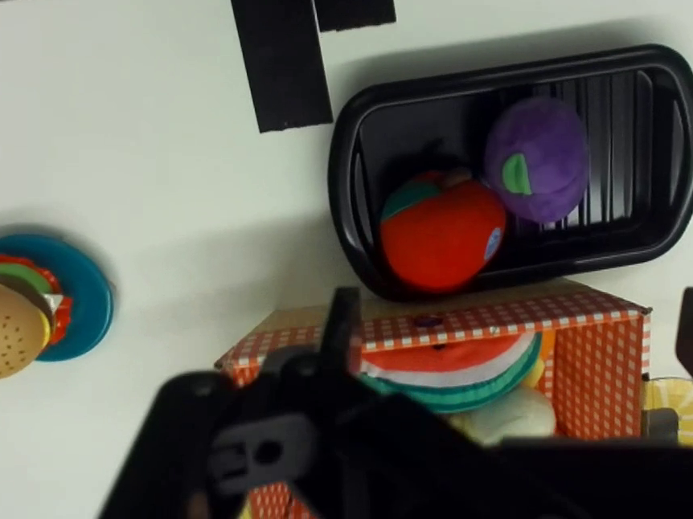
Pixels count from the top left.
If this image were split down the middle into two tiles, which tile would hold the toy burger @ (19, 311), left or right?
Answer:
left
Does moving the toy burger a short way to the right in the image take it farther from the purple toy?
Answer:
no
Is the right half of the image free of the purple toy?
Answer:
no
